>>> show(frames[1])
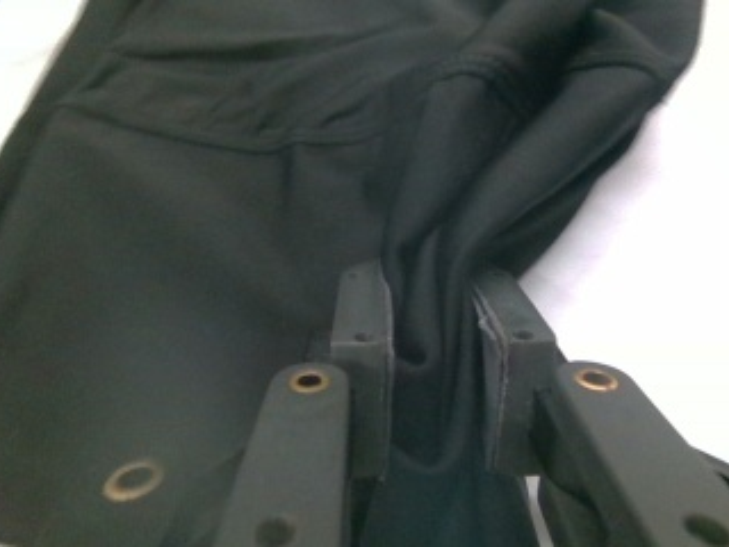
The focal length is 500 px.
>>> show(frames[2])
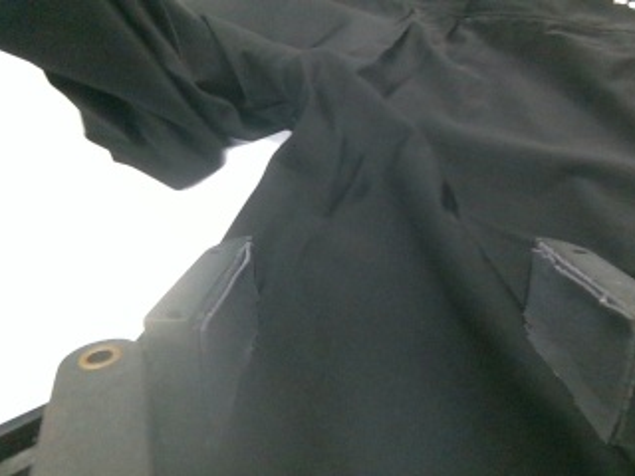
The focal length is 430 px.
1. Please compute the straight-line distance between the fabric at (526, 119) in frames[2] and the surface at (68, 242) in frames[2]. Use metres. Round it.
0.22 meters.
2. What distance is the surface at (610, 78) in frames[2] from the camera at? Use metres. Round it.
0.20 meters.
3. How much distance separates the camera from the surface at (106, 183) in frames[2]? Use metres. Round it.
0.22 meters.
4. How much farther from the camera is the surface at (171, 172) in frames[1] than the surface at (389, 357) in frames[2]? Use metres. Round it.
0.04 meters.
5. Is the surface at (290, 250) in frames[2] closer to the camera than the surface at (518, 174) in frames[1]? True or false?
False.
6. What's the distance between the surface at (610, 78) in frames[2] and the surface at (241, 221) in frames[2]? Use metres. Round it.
0.19 meters.
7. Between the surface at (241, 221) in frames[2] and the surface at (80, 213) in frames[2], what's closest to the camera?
The surface at (241, 221) in frames[2].
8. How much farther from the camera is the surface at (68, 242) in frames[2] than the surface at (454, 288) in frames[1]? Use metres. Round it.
0.11 meters.
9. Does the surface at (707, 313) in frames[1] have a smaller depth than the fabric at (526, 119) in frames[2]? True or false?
True.
